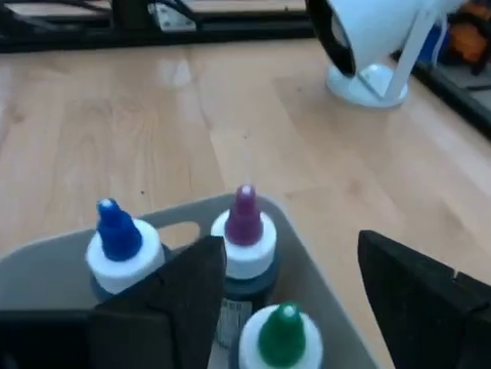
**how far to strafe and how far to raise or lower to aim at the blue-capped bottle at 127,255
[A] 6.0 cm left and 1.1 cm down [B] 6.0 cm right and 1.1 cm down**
A

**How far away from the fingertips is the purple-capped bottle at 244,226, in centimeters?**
2.3 cm

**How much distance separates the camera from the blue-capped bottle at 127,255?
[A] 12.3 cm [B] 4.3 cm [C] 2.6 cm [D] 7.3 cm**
A

